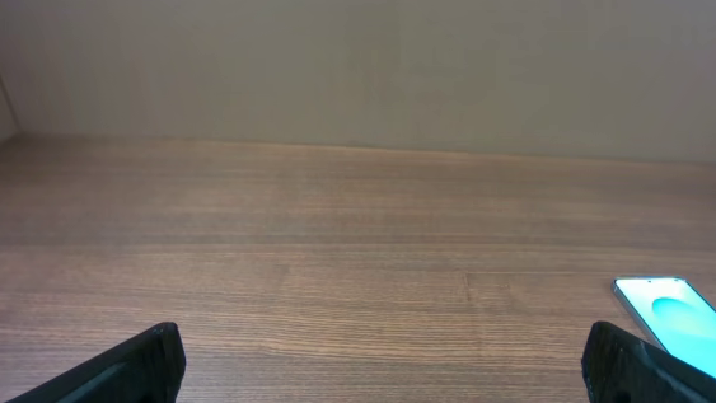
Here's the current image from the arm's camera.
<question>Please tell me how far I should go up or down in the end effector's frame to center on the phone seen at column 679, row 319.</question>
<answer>Down 6.4 inches.</answer>
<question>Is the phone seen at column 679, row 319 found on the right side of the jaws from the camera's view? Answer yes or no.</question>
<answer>Yes.</answer>
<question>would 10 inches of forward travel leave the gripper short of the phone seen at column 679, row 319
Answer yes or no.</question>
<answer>No.</answer>
